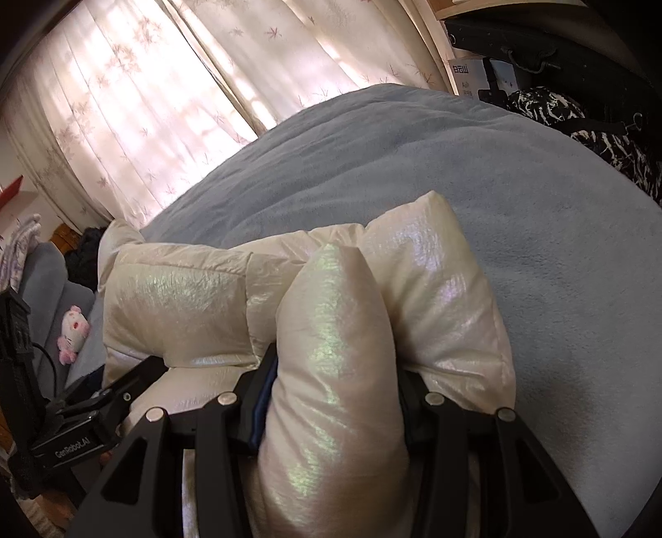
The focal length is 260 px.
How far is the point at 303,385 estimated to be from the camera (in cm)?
7.3

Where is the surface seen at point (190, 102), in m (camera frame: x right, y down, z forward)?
(-0.629, -0.818, 0.780)

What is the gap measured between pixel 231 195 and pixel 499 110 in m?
0.544

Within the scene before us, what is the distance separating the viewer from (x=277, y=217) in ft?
1.054

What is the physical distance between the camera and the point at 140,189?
3.326 feet

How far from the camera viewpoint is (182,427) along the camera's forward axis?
0.206 feet

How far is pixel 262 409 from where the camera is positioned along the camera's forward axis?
0.075 metres

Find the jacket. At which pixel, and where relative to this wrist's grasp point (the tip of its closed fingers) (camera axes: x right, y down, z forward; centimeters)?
(186, 298), offset (-7.6, -3.0, -1.4)

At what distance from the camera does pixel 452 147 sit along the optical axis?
252 millimetres

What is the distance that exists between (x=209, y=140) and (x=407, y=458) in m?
1.286

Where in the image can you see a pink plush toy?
(73, 333)

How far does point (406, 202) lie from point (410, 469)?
215mm

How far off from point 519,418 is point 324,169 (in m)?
0.380

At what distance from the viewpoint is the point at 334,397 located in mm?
67

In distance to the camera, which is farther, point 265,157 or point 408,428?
point 265,157

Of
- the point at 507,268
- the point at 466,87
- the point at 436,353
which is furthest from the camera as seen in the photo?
the point at 466,87

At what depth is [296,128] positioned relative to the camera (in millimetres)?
649

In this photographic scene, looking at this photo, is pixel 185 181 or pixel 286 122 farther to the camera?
pixel 185 181

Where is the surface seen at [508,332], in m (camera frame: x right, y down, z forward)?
(0.096, 0.025, 0.114)
